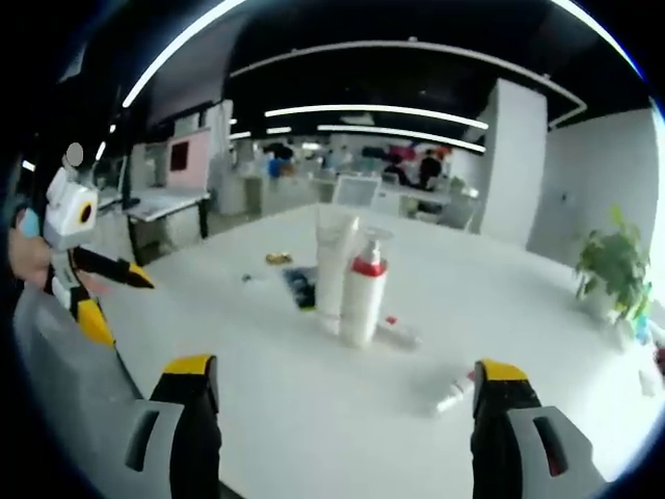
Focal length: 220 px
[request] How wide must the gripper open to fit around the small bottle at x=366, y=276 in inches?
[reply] About 2.0 inches.
